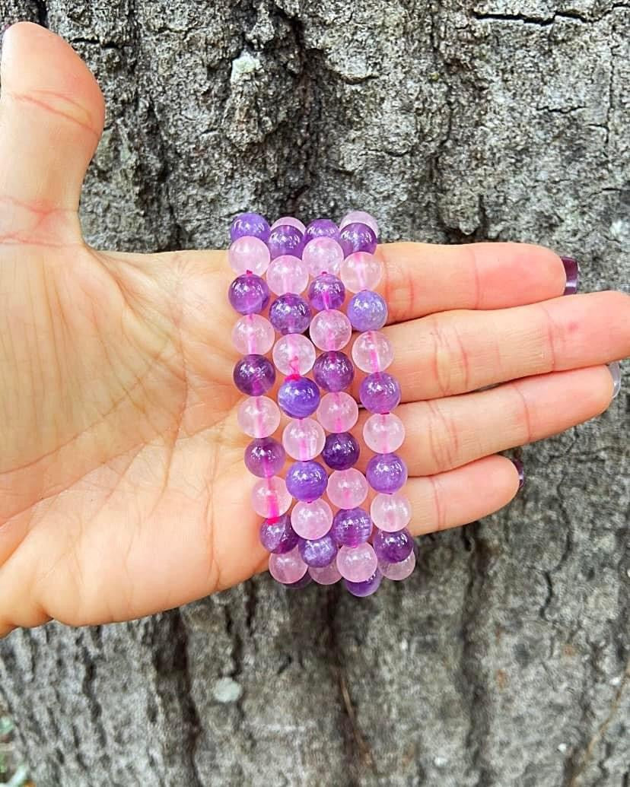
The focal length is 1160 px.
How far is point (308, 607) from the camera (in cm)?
27.3
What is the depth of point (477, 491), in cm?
24.1
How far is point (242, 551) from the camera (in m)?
0.239
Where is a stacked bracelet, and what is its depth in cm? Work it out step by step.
Position in the image: (319, 401)
Opposite edges: (291, 218), (351, 592)
Apparent size = √((351 − 291)² + (592 − 218)²) = 379 px
True size ≈ 7.7 cm
Depth = focal length × true size / apparent size = 1160 × 7.7 / 379 = 23.6 cm
